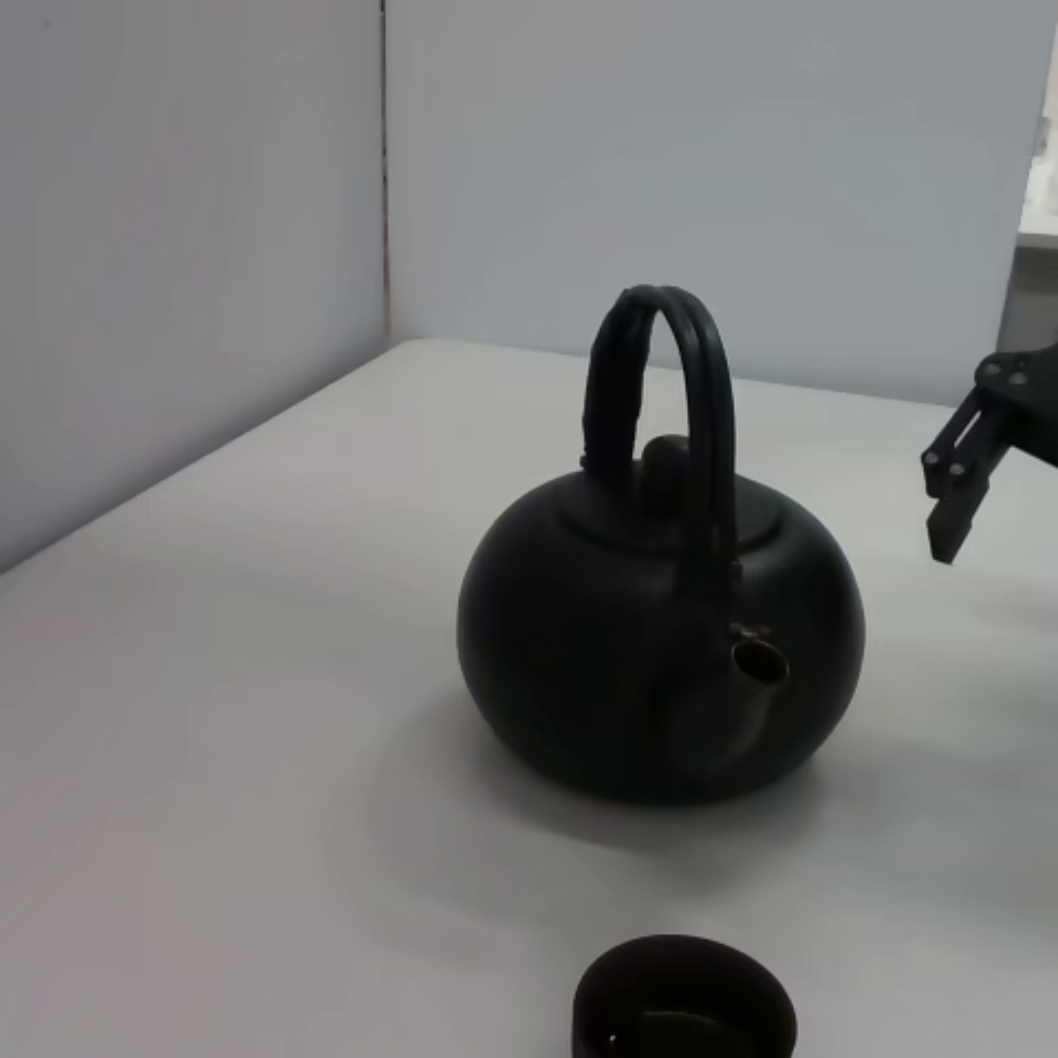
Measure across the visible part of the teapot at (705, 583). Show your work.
True size ≈ 12.2 cm
Endpoints: (536, 489), (859, 669)
Size in pixels = √((859 − 536)² + (669 − 489)²) = 370 px
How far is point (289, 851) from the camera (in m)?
0.402
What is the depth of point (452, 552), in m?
0.600
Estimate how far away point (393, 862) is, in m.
0.399
